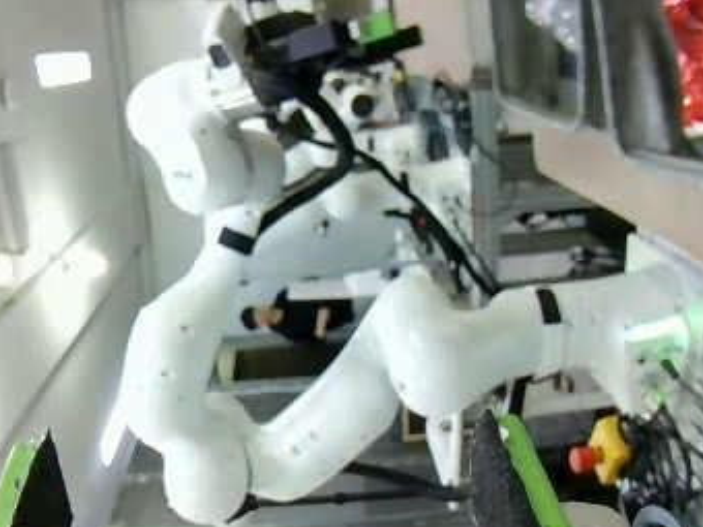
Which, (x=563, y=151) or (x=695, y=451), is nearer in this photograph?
(x=695, y=451)

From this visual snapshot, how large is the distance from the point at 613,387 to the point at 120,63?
18.269 ft

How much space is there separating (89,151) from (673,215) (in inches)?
179.77

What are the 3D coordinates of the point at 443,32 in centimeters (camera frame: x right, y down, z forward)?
(26.9, -63.8, 203.9)

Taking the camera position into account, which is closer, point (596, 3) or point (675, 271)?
point (596, 3)

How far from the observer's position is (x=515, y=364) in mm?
907

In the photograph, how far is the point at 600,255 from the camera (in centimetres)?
220.8

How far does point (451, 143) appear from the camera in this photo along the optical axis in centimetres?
208.2

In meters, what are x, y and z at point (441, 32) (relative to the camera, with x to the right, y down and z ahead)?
(0.263, -0.638, 2.041)

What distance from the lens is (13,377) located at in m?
3.23

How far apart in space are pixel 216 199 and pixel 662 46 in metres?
0.50

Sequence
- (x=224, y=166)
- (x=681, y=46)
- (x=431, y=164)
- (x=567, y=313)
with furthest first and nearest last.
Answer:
(x=431, y=164) > (x=567, y=313) > (x=224, y=166) > (x=681, y=46)

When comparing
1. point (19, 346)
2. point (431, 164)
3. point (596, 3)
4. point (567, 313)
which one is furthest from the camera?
point (19, 346)

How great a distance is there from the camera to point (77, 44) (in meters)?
4.64

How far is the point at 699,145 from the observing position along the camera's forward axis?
1.904ft

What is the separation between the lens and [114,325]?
4.92m

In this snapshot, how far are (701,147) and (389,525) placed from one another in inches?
148.87

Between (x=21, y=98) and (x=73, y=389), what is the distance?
5.426 feet

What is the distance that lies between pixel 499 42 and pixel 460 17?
3.331 ft

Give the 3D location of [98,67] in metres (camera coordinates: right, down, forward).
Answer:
(-1.784, -1.414, 5.078)

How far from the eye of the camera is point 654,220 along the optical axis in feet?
2.35

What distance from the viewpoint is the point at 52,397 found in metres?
3.70

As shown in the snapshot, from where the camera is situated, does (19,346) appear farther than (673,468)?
Yes
